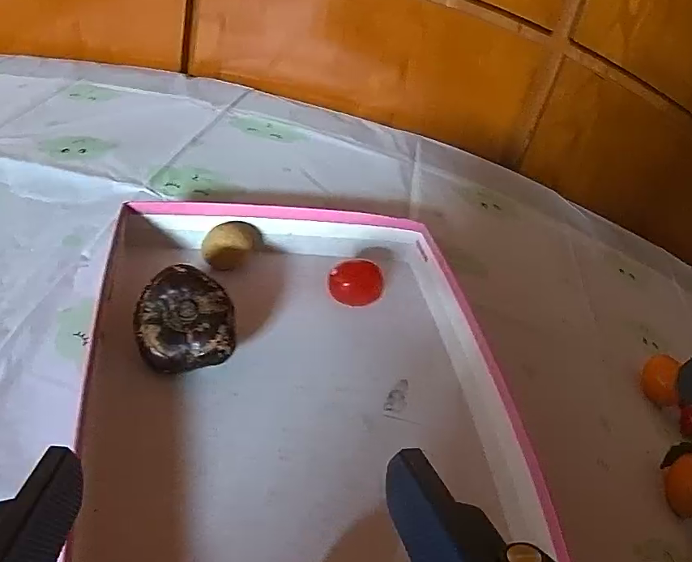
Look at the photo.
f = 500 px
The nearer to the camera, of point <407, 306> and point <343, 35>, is point <407, 306>.
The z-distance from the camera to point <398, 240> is 32.4 cm.
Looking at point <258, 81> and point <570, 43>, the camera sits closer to point <570, 43>.
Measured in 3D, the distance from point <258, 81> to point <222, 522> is 48.3 cm.
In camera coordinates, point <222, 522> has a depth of 17.5 cm.
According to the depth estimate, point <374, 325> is 28.2 cm from the camera.
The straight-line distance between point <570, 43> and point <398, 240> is 33.9 cm.
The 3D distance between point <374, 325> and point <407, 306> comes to 3.1 cm.
